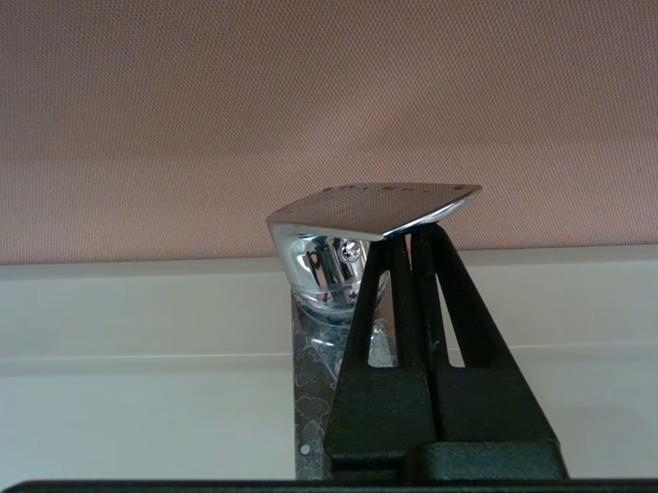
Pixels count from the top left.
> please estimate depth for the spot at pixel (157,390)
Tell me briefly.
Estimated at 32.8 centimetres.
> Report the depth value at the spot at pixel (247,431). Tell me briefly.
Somewhere near 29.2 centimetres.
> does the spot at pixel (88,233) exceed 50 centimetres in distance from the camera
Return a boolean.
False
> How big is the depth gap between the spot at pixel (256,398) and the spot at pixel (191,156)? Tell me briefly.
Something like 7.5 centimetres.
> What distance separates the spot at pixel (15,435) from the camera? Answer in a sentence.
Its depth is about 31.9 centimetres.
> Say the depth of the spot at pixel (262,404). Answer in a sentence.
It's about 30.4 centimetres away.
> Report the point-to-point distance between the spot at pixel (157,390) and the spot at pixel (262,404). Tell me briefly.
Looks like 8.1 centimetres.
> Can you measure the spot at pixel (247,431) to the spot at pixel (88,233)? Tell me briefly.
Roughly 15.5 centimetres.
